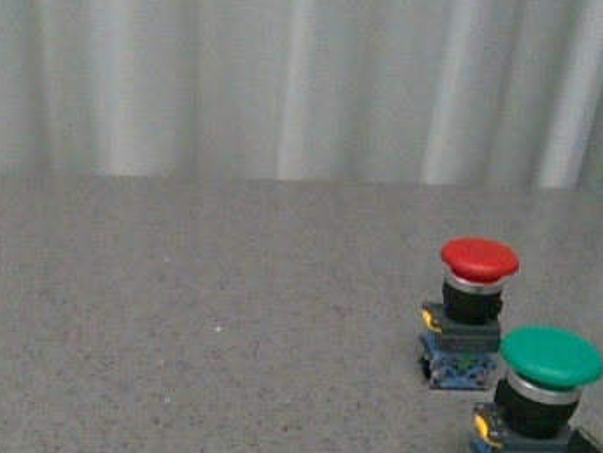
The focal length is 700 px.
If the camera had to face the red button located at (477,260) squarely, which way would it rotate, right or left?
right
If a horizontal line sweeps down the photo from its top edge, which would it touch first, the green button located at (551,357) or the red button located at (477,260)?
the red button
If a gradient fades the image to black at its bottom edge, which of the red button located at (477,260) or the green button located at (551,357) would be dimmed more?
the green button
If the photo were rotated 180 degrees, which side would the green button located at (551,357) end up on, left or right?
left
